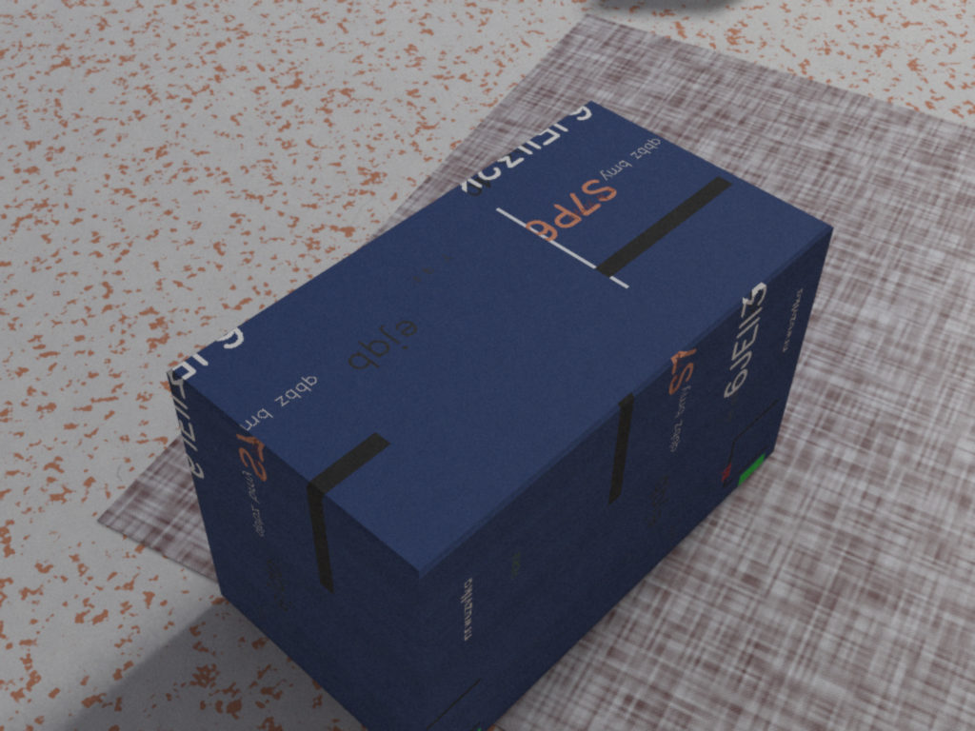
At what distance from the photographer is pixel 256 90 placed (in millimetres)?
424

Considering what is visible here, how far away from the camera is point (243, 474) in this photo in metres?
0.233

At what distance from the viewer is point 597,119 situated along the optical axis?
0.288 m

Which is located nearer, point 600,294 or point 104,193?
point 600,294

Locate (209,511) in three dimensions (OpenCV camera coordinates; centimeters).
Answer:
(-5.7, 3.0, 25.8)

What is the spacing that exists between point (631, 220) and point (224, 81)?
0.214m

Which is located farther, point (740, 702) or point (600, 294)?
point (740, 702)

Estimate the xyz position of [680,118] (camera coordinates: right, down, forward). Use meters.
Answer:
(0.063, -0.081, 0.416)

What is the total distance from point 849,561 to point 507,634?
0.313ft

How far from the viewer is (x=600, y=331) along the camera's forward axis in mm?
240

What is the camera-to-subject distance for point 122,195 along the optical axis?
0.385 metres

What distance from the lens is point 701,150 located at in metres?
0.403

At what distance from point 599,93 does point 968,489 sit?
186 millimetres

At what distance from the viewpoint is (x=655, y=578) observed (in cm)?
29.0

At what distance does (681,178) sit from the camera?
0.273m

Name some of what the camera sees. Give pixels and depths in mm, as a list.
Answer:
- box (497, 417): 225 mm

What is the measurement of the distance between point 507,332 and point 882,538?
117mm
